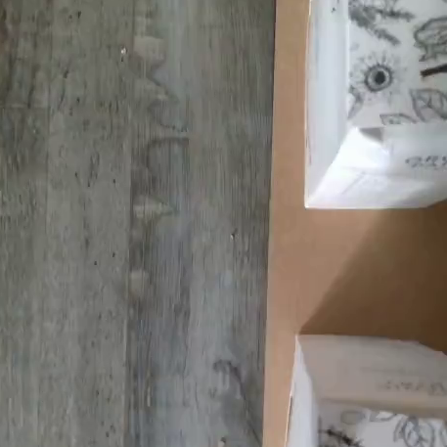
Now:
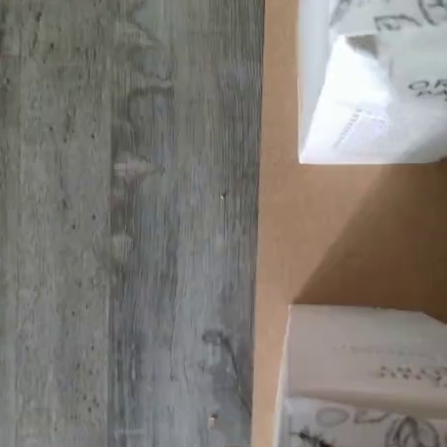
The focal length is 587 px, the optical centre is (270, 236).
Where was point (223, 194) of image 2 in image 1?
[233, 233]
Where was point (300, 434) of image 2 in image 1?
[328, 431]
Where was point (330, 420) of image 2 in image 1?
[351, 419]
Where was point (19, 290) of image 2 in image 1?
[43, 322]
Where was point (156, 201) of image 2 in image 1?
[172, 239]
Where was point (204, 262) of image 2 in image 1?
[215, 296]
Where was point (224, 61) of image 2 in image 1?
[234, 114]
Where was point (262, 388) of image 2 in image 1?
[272, 412]
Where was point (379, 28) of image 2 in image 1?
[384, 123]
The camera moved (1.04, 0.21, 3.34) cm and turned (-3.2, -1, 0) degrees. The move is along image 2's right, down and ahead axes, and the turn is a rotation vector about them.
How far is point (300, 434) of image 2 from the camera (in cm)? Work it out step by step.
Match in image 1: (328, 431)
Lens distortion: small
With the camera's turn undone = (328, 431) rotated by (3.2, 1, 0) degrees = (337, 396)
Parallax in y = 396 - 434 = -38 px
Pixels from centre = 396 - 236 = 160 px
Depth = (focal length * move down - pixels from centre * move ahead) / parallax = (587 * 0.21 - 160 * 3.34) / (-38) = (123.27 - 534.4) / (-38) = -411.13 / (-38) = 10.8 cm
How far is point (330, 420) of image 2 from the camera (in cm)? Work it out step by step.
Match in image 1: (351, 419)
Lens distortion: small
With the camera's turn undone = (351, 419) rotated by (3.2, 1, 0) degrees = (360, 384)
Parallax in y = 384 - 420 = -36 px
Pixels from centre = 384 - 236 = 148 px
Depth = (focal length * move down - pixels from centre * move ahead) / parallax = (587 * 0.21 - 148 * 3.34) / (-36) = (123.27 - 494.32) / (-36) = -371.05 / (-36) = 10.3 cm
